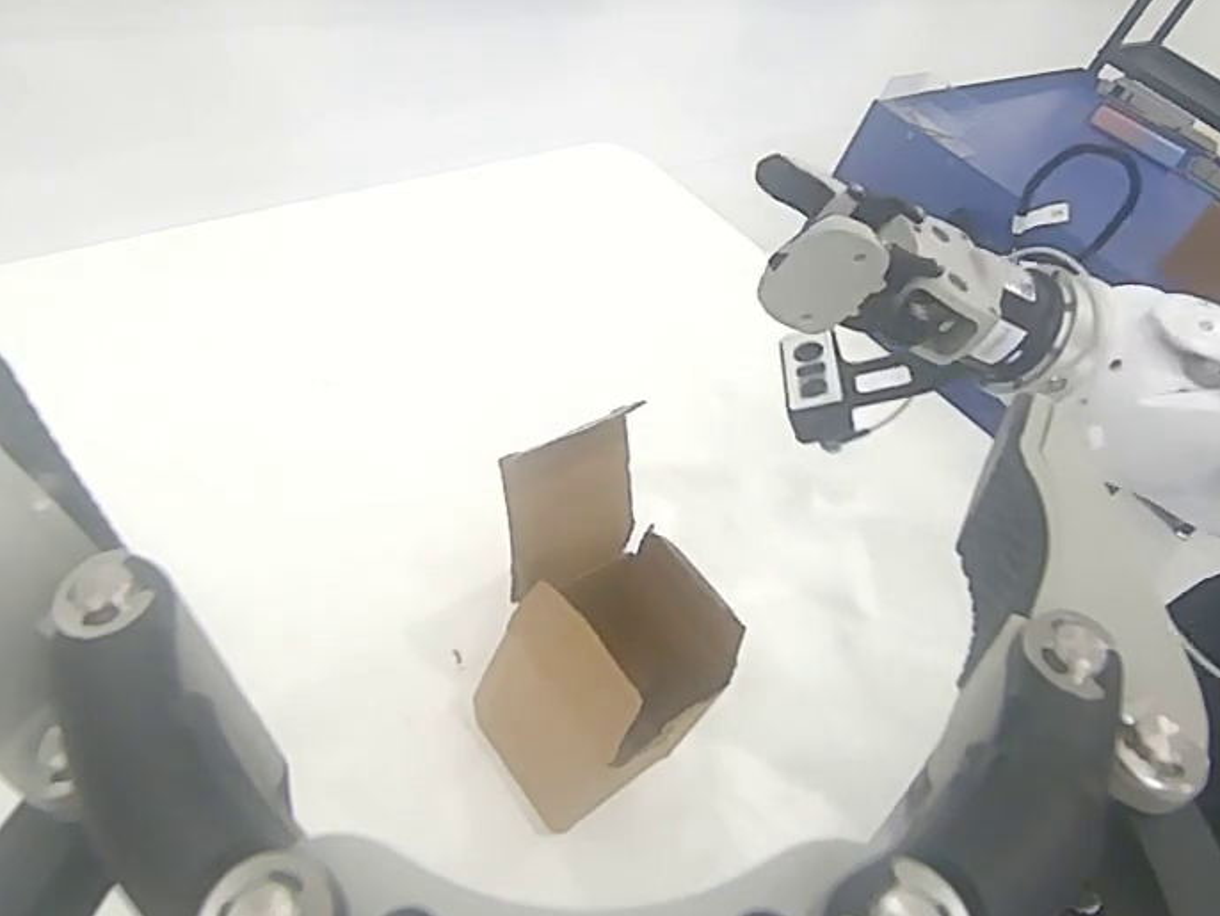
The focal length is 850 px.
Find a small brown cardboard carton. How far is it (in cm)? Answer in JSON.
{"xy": [580, 648], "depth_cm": 35.3}
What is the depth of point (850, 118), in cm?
304.5
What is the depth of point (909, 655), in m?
0.547
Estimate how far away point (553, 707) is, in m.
0.376
